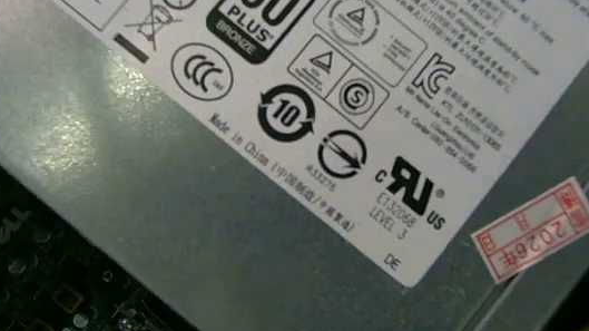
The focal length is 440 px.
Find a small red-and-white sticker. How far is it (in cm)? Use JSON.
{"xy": [537, 230], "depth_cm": 5.4}
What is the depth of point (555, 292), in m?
0.054
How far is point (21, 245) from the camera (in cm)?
18.9
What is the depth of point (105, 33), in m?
0.052
